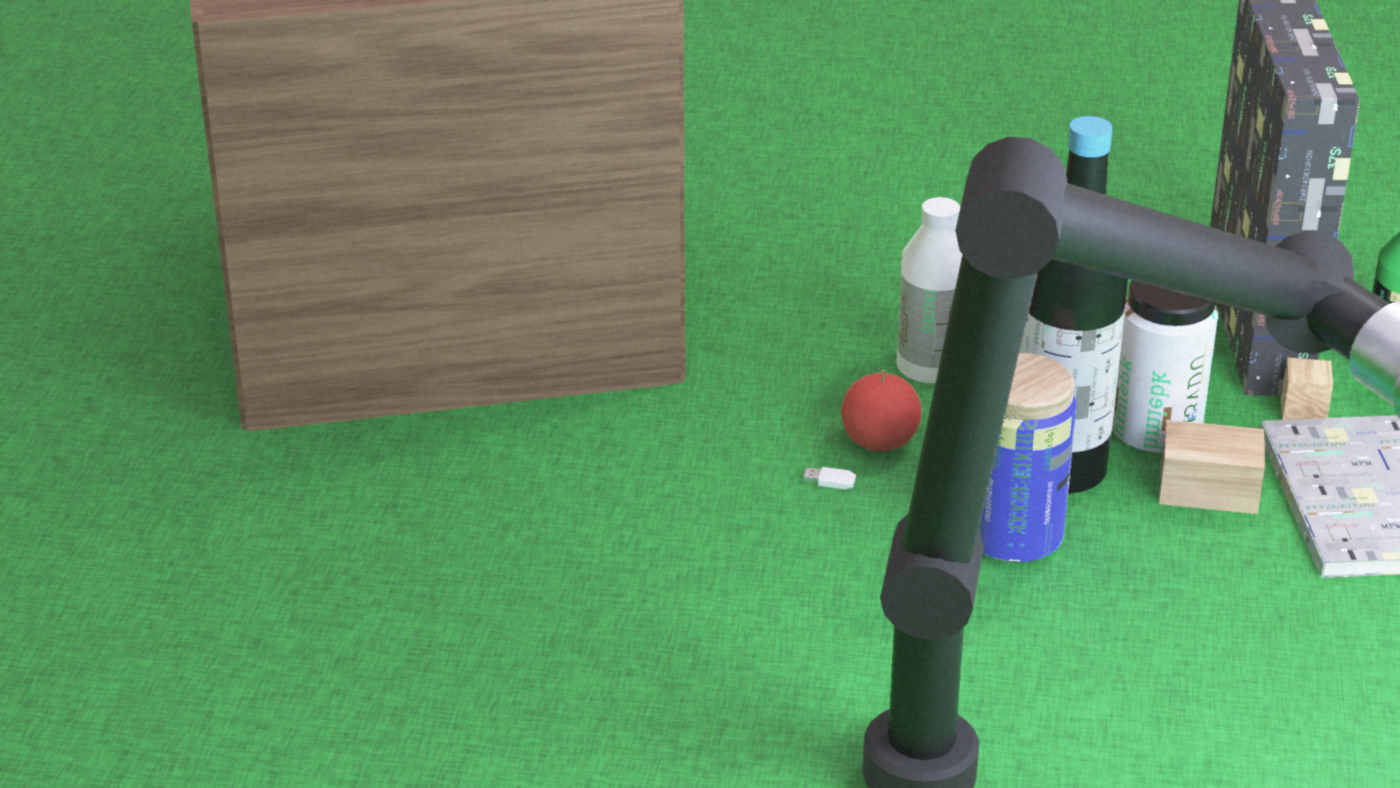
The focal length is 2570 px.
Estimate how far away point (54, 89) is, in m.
2.55
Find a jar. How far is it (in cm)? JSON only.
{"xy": [1031, 464], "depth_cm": 186.0}
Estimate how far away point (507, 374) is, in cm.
207.8
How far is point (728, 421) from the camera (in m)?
2.07
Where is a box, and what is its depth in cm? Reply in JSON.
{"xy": [1280, 155], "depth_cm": 197.5}
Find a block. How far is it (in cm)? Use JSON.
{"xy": [1212, 466], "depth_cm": 195.1}
